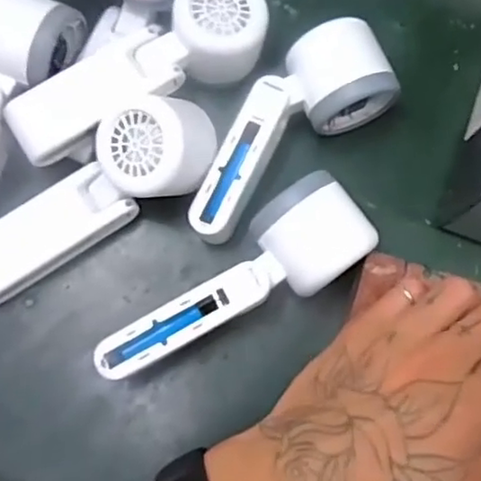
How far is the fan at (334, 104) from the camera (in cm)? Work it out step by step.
Edges: (188, 220), (386, 56)
True size: about 15.7 cm
Apparent size = sqrt((386 - 188)^2 + (220 - 56)^2) = 257 px
Focal length: about 640 px
Depth = focal length * true size / apparent size = 640 * 15.7 / 257 = 39.1 cm
